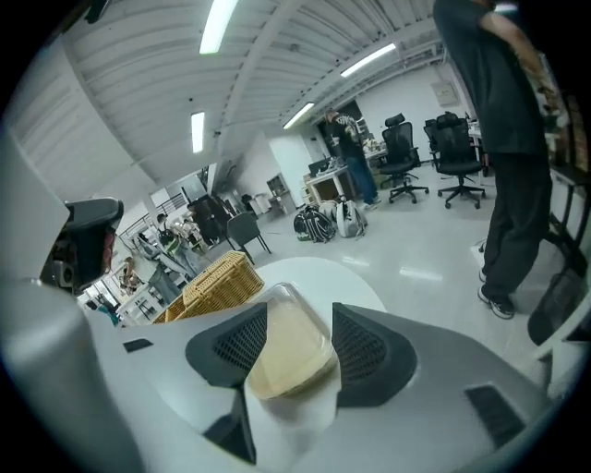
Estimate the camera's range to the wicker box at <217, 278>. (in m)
0.3 m, roughly.

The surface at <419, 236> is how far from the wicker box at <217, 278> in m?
It comes to 1.6 m.

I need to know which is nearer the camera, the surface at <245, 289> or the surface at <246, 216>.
Going with the surface at <245, 289>.

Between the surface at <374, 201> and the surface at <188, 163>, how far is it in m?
Estimated: 4.7 m.

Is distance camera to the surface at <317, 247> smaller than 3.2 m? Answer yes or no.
yes

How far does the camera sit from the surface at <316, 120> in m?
Close to 4.0 m.

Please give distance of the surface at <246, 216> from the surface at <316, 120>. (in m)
Roughly 4.4 m in a straight line.

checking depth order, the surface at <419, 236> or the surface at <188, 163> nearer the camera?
I'd say the surface at <419, 236>.

